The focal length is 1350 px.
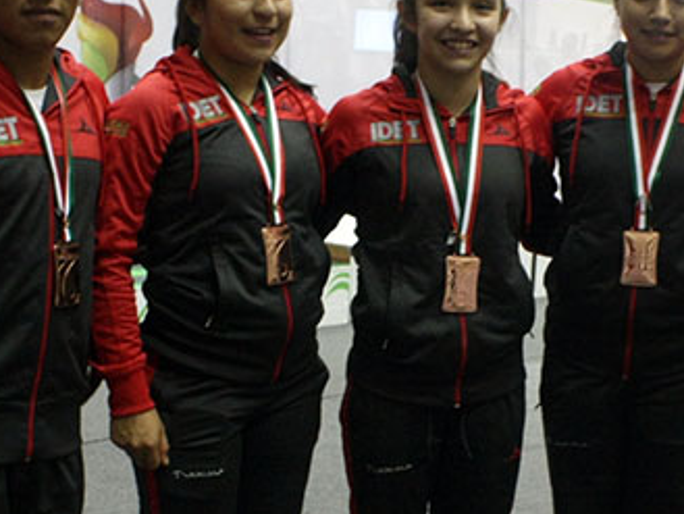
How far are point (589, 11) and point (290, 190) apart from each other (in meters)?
8.98

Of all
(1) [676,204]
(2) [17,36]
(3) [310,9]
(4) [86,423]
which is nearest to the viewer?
(2) [17,36]

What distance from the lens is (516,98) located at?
2.30m

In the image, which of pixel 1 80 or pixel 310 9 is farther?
pixel 310 9

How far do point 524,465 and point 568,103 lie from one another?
2.26 meters

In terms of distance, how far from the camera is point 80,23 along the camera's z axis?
7.73 metres

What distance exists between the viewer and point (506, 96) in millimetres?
2256

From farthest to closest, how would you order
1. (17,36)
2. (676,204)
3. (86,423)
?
(86,423) → (676,204) → (17,36)

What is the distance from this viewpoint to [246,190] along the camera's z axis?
6.69ft

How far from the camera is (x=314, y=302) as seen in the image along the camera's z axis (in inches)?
84.4

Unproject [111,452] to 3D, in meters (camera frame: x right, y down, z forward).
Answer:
(-0.75, 0.63, 4.37)

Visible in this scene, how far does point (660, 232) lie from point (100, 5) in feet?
20.1

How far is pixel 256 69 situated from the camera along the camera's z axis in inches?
83.4

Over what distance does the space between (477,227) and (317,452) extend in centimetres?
237

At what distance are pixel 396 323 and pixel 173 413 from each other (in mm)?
377

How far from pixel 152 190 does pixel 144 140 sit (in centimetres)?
8

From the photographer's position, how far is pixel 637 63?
2.24m

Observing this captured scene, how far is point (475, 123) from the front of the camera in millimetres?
2200

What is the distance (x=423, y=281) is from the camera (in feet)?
7.05

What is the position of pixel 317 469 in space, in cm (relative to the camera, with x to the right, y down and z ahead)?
(-8, 67, 423)

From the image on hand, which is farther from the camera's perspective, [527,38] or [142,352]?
[527,38]

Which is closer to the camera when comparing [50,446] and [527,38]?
[50,446]

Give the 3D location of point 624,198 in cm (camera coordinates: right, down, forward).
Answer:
(46, -10, 221)
